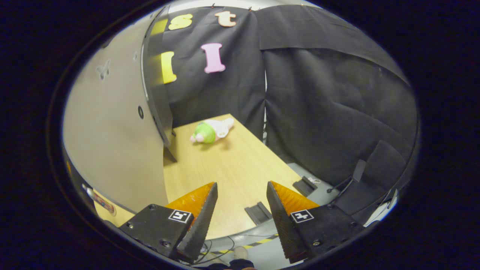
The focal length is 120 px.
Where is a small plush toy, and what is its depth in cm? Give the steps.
Location: (212, 129)
Opposite edges: (193, 132), (229, 129)
Apparent size = sqrt((229 - 193)**2 + (132 - 129)**2) = 36 px
True size ~ 16.3 cm
Depth = focal length * true size / apparent size = 120 * 16.3 / 36 = 54.3 cm
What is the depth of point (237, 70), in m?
0.82
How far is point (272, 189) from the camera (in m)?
0.12
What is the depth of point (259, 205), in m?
0.29
